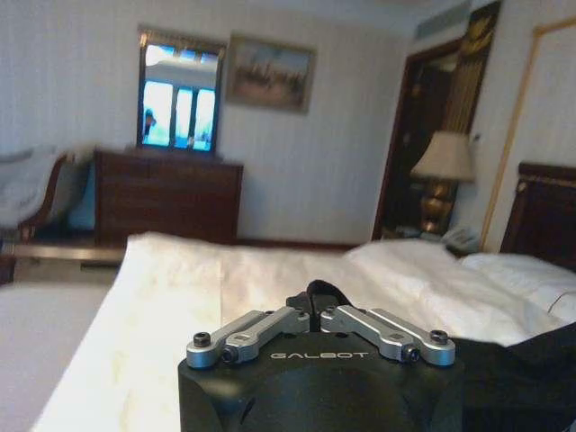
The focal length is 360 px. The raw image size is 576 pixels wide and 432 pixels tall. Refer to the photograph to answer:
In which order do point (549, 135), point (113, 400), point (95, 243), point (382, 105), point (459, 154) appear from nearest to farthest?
point (113, 400) < point (549, 135) < point (459, 154) < point (95, 243) < point (382, 105)

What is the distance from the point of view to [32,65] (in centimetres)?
287.0

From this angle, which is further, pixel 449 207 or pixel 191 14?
pixel 191 14

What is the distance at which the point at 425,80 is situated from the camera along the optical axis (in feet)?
11.348

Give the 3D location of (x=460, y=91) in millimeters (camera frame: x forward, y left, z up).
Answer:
(2730, -1317, 1001)

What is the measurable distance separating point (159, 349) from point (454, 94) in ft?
9.356

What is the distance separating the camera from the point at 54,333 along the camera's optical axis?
3.630ft

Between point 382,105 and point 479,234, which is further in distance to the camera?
point 382,105

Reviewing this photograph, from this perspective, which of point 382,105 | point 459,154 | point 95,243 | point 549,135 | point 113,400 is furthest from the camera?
point 382,105

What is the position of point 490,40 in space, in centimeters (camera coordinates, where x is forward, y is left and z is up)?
(249.7, -141.7, 127.5)

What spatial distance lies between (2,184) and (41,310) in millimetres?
2264

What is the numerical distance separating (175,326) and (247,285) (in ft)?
1.124

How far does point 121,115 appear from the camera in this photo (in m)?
3.113

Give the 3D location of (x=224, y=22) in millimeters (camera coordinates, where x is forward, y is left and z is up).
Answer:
(3119, 582, 1750)

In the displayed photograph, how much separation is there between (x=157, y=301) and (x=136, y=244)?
1.775 ft

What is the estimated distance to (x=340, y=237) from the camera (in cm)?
390.5

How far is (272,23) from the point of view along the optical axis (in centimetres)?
321.4

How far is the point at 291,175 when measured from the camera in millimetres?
3610

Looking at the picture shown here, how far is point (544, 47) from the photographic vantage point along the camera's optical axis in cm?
210.8

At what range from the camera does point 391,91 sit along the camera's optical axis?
3.633m

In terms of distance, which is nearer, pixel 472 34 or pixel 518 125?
pixel 518 125

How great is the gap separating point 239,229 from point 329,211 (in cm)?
97.2

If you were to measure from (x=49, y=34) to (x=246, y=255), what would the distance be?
9.024ft
